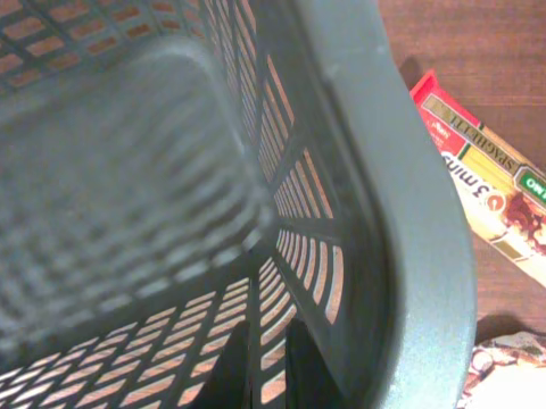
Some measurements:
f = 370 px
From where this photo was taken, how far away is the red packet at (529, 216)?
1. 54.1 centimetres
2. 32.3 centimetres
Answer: 2. 32.3 centimetres
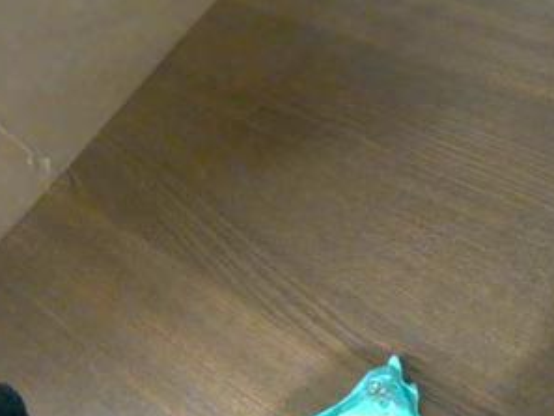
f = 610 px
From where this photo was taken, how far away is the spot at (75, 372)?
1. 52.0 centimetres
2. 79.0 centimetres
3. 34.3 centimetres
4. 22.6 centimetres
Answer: 1. 52.0 centimetres
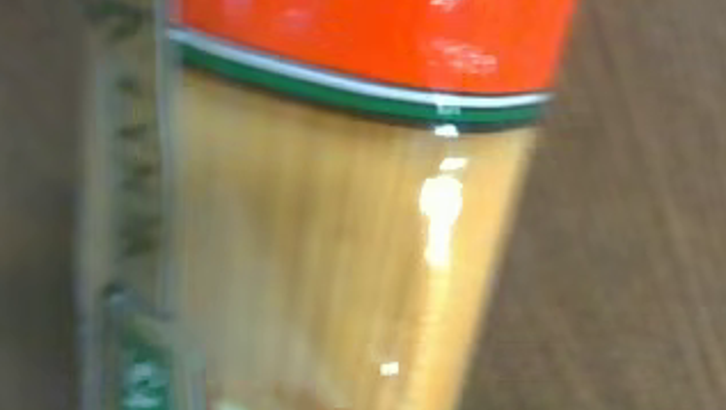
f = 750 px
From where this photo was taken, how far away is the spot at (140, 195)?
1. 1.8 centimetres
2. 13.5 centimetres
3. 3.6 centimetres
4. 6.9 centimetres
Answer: 2. 13.5 centimetres
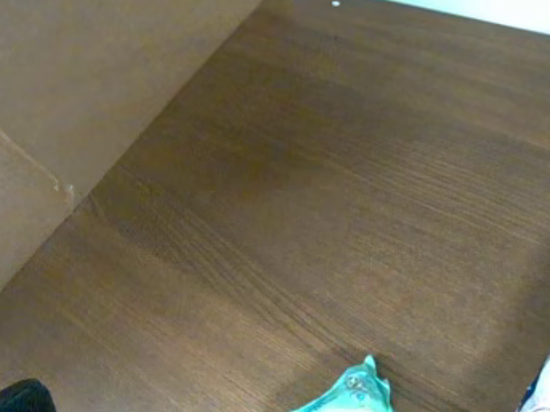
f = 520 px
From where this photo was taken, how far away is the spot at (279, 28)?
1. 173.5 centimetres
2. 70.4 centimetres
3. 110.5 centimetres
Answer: 2. 70.4 centimetres
